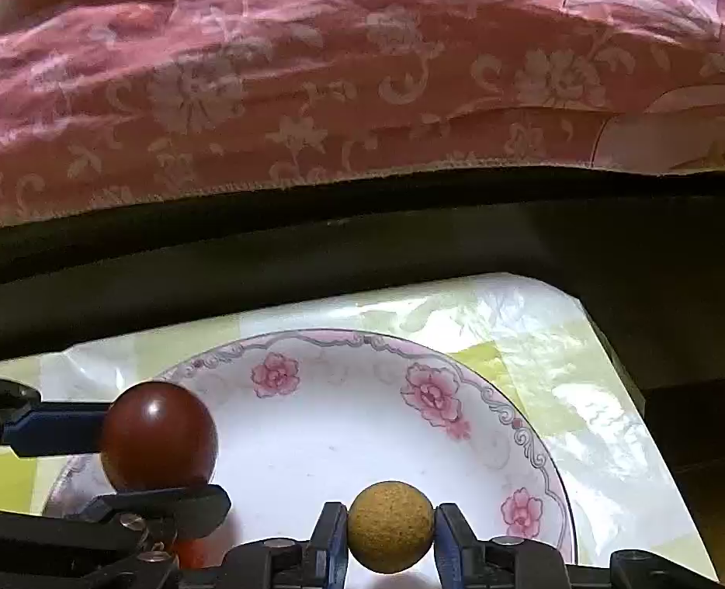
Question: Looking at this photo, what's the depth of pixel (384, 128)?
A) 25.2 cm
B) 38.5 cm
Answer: A

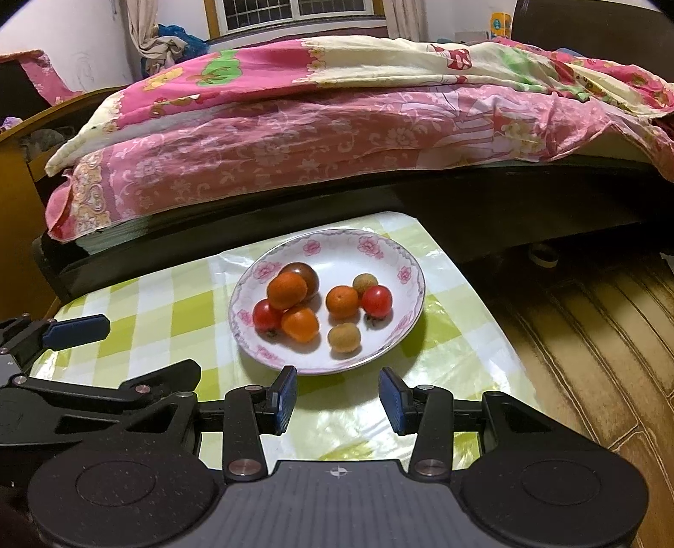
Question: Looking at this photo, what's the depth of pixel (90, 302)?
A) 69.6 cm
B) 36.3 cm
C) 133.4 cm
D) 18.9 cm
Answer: B

